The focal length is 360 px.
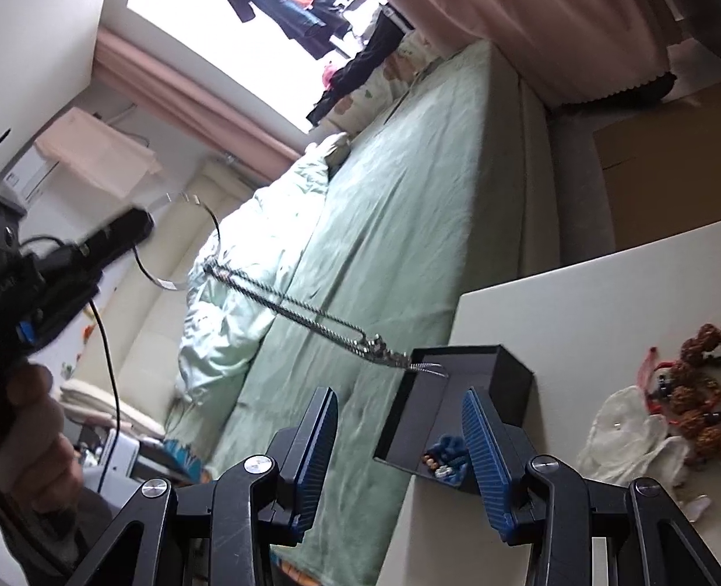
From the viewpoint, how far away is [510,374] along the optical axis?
255mm

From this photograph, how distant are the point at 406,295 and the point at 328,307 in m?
0.252

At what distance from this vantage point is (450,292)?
1.475 ft

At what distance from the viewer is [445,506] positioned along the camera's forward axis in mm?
265

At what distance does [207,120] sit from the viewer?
193.5 centimetres

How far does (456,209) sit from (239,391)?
0.754m

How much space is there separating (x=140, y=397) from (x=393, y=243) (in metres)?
1.841

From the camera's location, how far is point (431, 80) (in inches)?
50.13

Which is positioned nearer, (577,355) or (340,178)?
(577,355)

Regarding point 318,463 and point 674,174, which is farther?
point 674,174

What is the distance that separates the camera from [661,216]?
0.637 m

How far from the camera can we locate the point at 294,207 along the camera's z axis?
1450mm

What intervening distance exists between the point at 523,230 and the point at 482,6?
0.986m

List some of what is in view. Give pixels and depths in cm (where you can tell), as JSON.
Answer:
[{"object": "white cloth", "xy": [630, 430], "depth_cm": 18.0}, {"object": "red cord", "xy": [652, 370]}, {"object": "white table", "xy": [652, 278], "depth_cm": 22.1}, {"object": "silver chain", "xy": [297, 312]}, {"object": "black open box", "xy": [507, 376], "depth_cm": 25.2}, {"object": "green cover", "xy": [391, 208], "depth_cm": 77.2}]

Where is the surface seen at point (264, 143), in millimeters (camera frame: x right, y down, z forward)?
(-608, -924, 2049)

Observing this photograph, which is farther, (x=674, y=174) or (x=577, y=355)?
(x=674, y=174)

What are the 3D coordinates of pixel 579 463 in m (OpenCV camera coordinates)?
(0.152, 0.121, 0.198)

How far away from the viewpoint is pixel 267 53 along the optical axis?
1.827 meters
